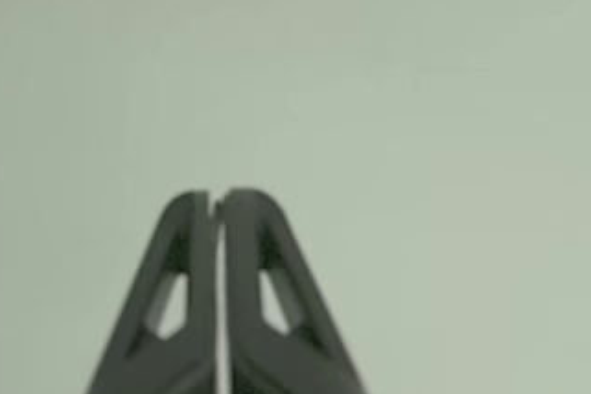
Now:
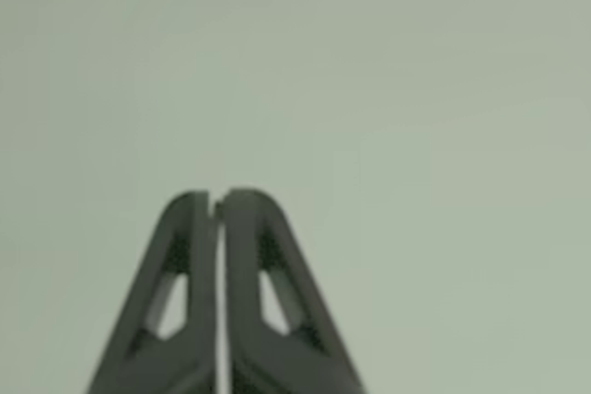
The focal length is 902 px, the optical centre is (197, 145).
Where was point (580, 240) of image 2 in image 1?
[581, 238]
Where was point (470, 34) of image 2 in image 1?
[471, 32]
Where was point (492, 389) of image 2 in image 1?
[493, 387]
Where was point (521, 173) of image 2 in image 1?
[523, 172]
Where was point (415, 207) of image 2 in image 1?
[416, 205]
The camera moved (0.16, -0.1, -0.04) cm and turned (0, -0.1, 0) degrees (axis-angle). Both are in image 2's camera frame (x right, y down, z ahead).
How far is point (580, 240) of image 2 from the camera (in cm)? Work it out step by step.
Same point in image 1: (581, 238)
Lens distortion: small
Corrected for the turn = (581, 238) rotated by (0, 0.1, 0) degrees = (583, 238)
Disparity in x = 583 - 580 = 3 px, too small to triangulate
Estimated depth ~ 66.3 cm
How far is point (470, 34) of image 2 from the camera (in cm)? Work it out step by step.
Same point in image 1: (471, 32)
Lens distortion: small
Corrected for the turn = (471, 32) rotated by (0, 0.1, 0) degrees = (473, 32)
Disparity in x = 473 - 470 = 3 px, too small to triangulate
Estimated depth ~ 58.7 cm
